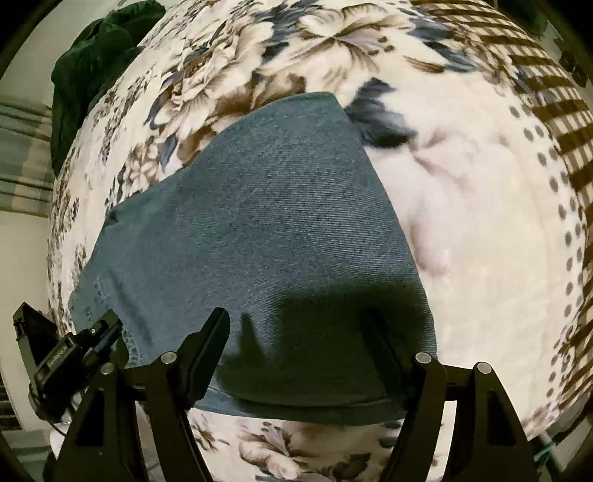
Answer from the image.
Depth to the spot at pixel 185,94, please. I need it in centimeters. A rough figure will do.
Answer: 23cm
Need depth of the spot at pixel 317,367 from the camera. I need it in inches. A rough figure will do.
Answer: 5in
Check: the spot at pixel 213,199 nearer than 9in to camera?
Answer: yes
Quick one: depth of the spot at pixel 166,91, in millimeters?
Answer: 259mm
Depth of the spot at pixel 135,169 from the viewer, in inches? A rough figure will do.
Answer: 10in
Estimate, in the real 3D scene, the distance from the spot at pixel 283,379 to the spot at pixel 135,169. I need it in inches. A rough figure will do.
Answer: 13in
